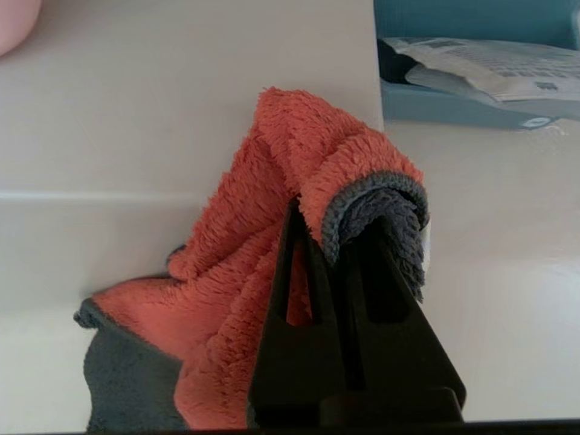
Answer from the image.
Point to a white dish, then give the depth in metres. I can't answer that: there isn't a white dish in the photo.
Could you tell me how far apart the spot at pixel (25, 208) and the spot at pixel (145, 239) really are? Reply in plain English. The estimated distance from the spot at pixel (145, 239) to the spot at pixel (25, 208) is 0.037 m.
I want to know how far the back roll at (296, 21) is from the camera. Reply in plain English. I don't see any back roll in this image.
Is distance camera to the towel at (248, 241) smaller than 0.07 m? No.
